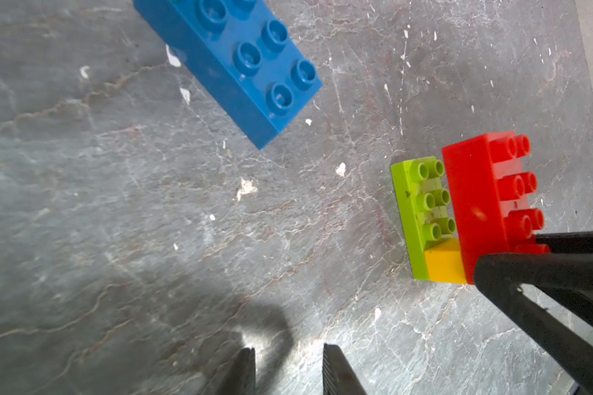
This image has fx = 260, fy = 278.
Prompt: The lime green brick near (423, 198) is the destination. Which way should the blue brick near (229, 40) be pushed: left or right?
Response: right

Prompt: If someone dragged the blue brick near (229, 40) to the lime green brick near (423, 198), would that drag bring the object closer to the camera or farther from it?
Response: farther

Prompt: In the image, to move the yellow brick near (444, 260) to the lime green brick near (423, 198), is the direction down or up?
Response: up

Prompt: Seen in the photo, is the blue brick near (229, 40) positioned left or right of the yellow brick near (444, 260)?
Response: left

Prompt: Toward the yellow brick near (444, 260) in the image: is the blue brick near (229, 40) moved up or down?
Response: down

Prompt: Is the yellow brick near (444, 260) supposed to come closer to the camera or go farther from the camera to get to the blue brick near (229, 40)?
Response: closer

